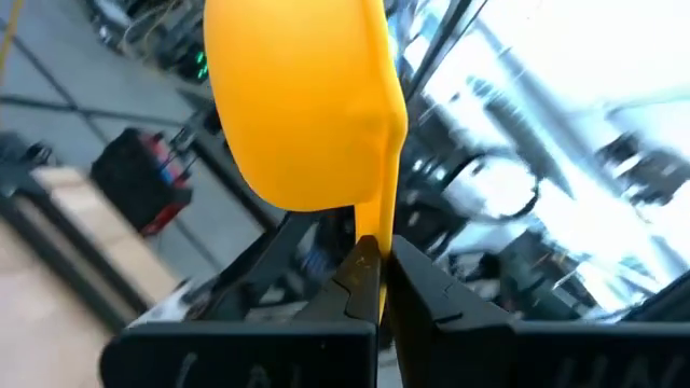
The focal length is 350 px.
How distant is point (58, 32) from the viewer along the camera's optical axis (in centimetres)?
282.8

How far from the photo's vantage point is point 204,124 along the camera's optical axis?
0.920 meters

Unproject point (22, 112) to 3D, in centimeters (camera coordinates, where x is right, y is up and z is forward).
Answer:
(-183.7, 47.8, 194.7)

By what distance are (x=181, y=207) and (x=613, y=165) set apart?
3.689 metres

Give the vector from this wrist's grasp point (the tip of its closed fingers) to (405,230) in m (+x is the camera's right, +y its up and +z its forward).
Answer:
(0.041, -0.010, 0.198)

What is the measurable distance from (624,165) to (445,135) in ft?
5.543

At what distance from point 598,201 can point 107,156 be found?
4223mm

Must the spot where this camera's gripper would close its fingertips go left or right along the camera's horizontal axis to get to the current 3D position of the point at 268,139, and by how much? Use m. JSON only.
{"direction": "left", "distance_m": 0.032}

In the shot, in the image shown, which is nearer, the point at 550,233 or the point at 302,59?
the point at 302,59

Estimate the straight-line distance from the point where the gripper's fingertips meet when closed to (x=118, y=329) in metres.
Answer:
0.516

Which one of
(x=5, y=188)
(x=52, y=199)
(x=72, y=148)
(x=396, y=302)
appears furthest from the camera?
(x=72, y=148)

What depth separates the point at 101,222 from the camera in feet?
1.959

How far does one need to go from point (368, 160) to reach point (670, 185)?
397.8 centimetres

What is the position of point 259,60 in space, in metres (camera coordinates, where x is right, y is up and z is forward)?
(-0.023, 0.036, 0.091)

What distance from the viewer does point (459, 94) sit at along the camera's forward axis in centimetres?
382.1

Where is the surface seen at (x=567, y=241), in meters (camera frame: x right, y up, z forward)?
(2.435, -0.495, 3.836)

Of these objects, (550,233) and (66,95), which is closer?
(66,95)

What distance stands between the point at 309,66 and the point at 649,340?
0.083 meters

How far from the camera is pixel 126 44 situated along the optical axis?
360.8cm

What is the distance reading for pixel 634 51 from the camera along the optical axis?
2.688m

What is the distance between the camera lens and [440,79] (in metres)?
3.861

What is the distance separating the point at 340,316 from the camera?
0.197 ft

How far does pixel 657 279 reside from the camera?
3524 mm

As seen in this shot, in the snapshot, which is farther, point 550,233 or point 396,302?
point 550,233

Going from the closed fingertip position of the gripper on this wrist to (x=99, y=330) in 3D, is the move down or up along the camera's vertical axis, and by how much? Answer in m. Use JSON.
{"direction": "down", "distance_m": 0.161}

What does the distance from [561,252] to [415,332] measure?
14.899 ft

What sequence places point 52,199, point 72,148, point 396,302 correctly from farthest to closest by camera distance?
point 72,148, point 52,199, point 396,302
